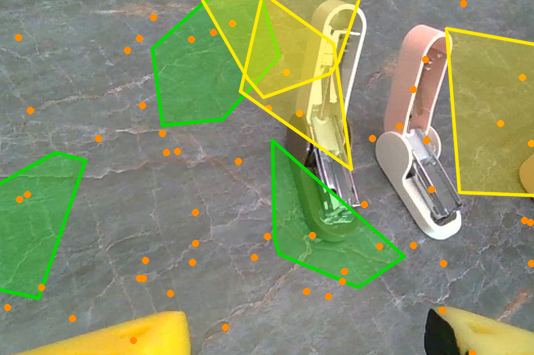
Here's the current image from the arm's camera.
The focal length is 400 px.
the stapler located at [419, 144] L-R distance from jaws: Right: 6.3 centimetres
